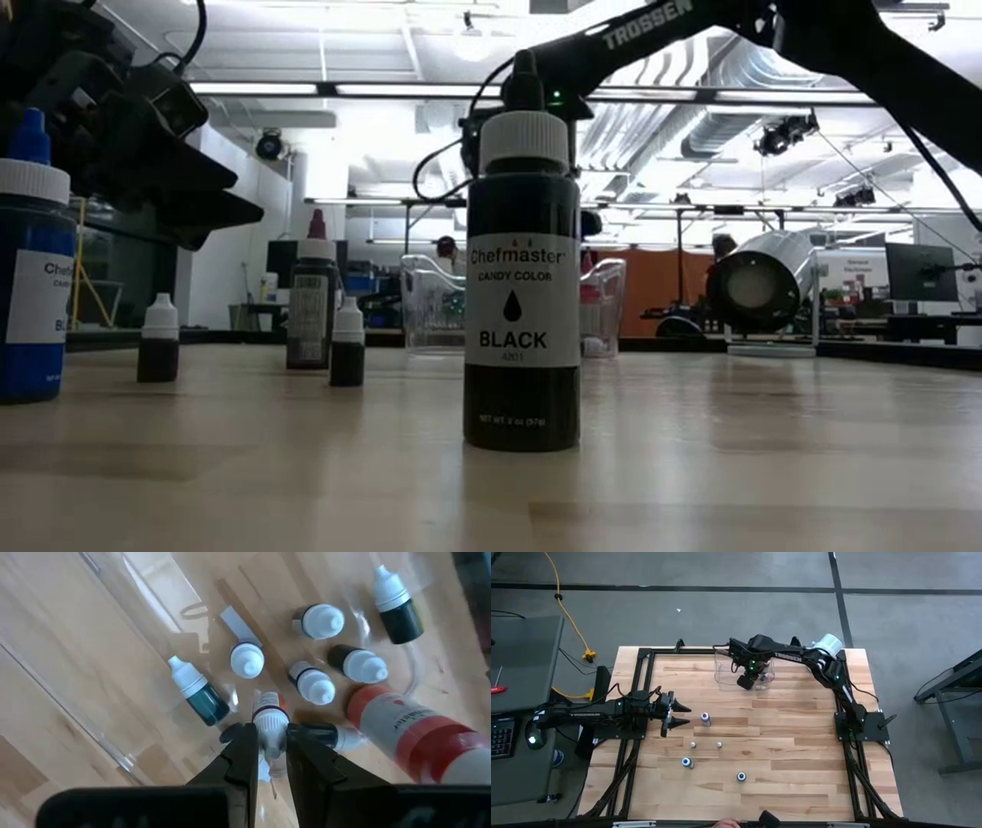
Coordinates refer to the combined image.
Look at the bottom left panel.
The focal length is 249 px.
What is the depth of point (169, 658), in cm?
16.5
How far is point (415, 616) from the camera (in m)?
0.15
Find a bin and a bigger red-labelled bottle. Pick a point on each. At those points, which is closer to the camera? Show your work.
Bin: at (115, 743), depth ≈ 17.9 cm
Bigger red-labelled bottle: at (399, 732), depth ≈ 12.6 cm
Comparison: 12.6 < 17.9
Closer to the camera: bigger red-labelled bottle
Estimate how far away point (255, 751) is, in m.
0.08
